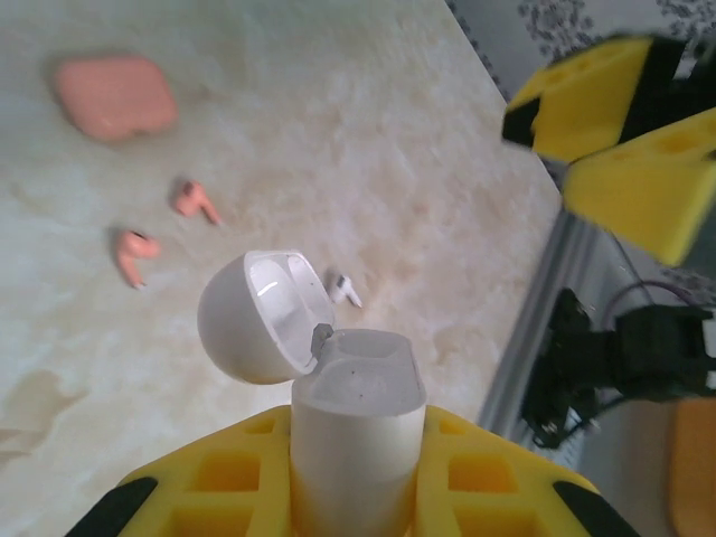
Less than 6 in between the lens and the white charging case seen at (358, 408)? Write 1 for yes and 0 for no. 1
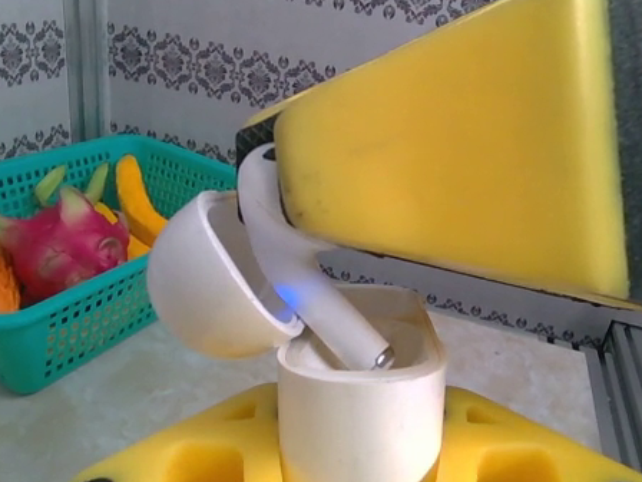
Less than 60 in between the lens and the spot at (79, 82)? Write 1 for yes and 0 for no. 1
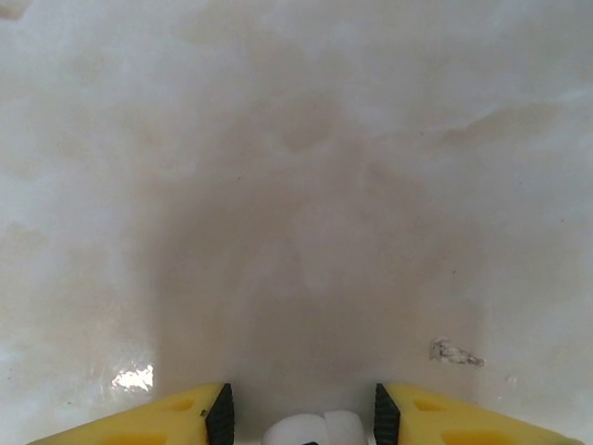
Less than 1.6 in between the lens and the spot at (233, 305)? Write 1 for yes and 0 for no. 0
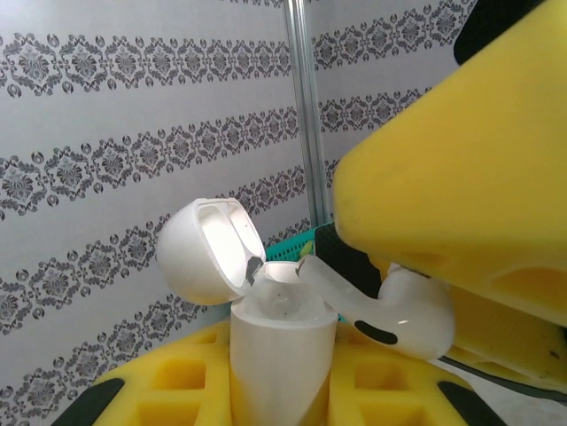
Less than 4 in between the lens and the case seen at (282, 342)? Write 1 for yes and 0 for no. 1
